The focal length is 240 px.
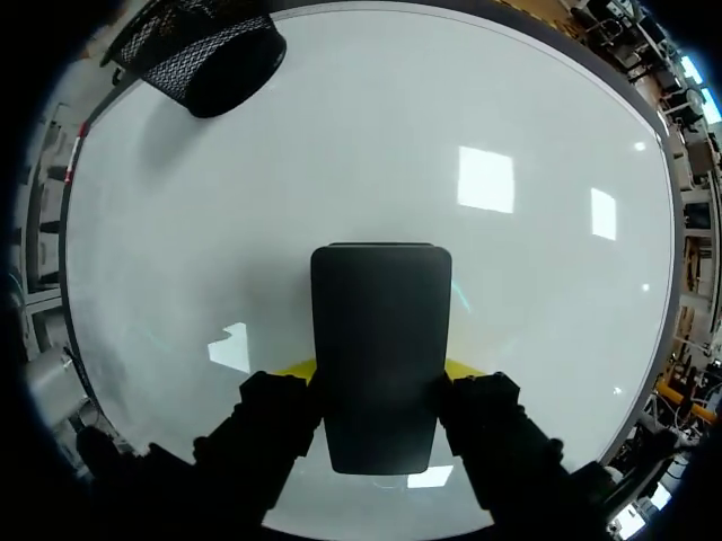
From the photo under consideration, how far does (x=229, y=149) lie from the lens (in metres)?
0.105

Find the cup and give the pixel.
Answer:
(209, 62)

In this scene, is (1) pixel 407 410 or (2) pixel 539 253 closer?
(1) pixel 407 410

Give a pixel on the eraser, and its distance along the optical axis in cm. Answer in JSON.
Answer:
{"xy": [380, 351], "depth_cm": 8.3}

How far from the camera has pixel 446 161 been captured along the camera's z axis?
0.339 feet

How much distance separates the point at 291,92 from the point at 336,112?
0.033m

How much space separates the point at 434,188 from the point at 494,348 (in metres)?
0.089

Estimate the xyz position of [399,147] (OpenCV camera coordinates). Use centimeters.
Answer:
(1.2, -6.0, 10.3)

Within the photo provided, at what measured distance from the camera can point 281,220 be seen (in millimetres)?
108

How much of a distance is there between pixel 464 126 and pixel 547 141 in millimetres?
58

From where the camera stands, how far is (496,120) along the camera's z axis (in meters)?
0.099

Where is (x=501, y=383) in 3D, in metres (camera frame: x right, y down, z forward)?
(0.046, 0.041, 0.071)

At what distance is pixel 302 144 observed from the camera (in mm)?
104

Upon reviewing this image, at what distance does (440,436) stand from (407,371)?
81mm

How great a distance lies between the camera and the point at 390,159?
0.104 m

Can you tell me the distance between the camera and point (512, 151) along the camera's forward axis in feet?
0.331

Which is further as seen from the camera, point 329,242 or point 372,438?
point 329,242

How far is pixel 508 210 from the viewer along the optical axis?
10.5 cm
